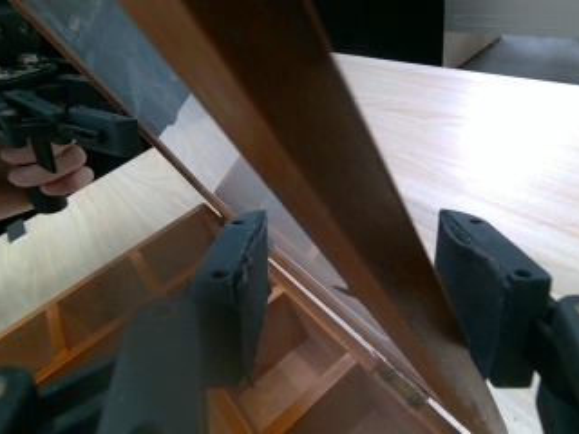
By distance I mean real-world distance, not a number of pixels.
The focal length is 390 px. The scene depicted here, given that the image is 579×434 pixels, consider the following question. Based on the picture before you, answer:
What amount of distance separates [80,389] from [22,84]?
26.3 centimetres

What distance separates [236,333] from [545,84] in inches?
17.81

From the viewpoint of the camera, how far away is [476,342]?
83 mm

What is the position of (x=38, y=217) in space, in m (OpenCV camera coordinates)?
(-0.321, 0.001, 0.526)

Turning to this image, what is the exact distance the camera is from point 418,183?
34.2 centimetres

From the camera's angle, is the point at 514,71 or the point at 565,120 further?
the point at 514,71

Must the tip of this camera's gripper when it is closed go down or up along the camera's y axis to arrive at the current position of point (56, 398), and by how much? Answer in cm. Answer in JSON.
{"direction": "down", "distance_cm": 2.1}

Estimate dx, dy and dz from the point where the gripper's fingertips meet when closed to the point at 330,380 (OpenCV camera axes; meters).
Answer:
(0.002, 0.068, 0.070)

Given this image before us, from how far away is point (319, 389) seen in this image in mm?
180

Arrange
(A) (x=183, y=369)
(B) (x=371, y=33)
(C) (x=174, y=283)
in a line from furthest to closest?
(B) (x=371, y=33), (C) (x=174, y=283), (A) (x=183, y=369)

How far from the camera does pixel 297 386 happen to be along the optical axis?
23.8cm

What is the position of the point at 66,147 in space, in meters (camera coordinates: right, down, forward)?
(-0.163, -0.051, 0.299)

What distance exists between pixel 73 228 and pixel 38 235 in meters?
0.047

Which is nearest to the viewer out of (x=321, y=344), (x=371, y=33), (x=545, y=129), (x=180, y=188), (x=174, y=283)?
(x=321, y=344)

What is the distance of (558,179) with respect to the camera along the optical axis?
29.0 cm

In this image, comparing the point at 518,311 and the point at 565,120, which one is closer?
the point at 518,311

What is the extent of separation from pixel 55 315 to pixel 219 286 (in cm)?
26.0

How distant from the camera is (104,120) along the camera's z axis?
0.225 m

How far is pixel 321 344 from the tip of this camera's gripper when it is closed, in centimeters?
14.3

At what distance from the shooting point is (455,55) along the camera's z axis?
1.998 meters

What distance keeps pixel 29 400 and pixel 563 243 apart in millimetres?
291

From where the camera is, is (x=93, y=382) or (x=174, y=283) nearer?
(x=93, y=382)

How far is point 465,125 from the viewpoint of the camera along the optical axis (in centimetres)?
38.4

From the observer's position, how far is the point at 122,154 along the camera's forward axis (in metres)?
0.234

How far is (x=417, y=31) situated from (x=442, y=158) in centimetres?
115.5

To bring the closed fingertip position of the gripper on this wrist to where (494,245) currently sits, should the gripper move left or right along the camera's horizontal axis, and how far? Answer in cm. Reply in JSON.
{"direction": "right", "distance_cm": 2.9}

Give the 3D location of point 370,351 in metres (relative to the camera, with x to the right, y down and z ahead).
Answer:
(0.039, 0.064, 0.184)
